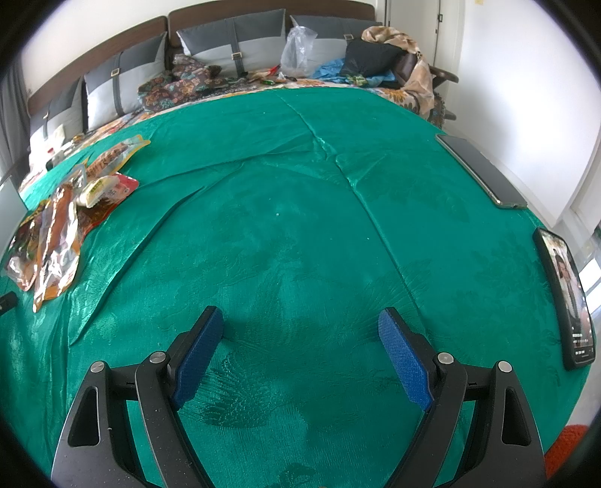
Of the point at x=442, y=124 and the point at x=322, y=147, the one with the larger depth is the point at x=442, y=124.
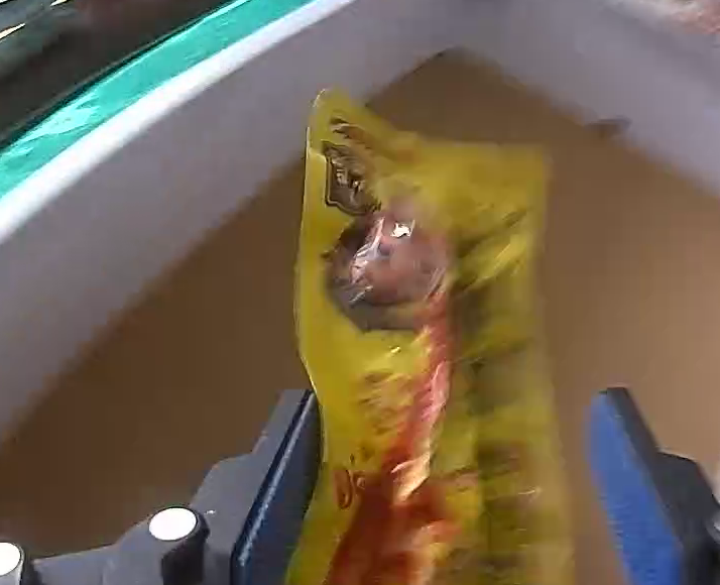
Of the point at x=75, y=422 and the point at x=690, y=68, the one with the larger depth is the point at x=690, y=68.
